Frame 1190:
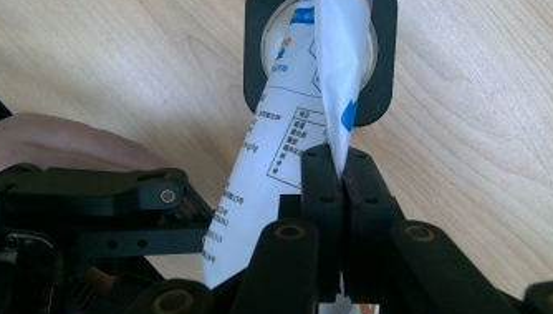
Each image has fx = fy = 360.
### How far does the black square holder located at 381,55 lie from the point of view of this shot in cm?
17

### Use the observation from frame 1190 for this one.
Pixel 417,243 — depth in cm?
7

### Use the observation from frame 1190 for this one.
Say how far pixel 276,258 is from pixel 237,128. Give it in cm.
21

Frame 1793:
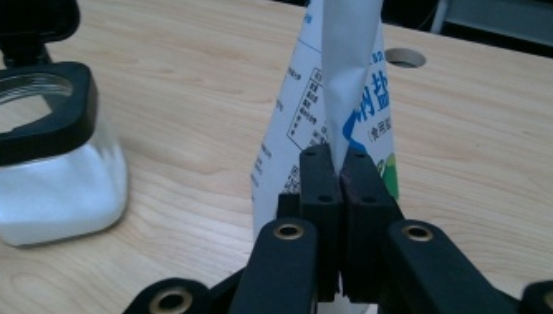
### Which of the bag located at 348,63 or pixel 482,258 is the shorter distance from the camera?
bag located at 348,63

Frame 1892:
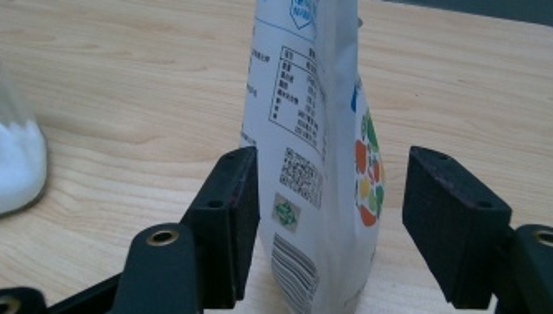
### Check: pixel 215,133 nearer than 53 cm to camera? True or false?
True.

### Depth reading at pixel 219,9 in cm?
43

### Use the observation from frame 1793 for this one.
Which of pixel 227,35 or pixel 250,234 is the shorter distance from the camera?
pixel 250,234

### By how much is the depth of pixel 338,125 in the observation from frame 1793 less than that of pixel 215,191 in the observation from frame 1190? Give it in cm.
18

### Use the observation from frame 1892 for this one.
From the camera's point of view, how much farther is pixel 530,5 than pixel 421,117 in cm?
102

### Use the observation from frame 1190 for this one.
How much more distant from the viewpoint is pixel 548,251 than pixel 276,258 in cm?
18

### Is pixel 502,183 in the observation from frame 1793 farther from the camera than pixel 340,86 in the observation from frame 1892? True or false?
True.

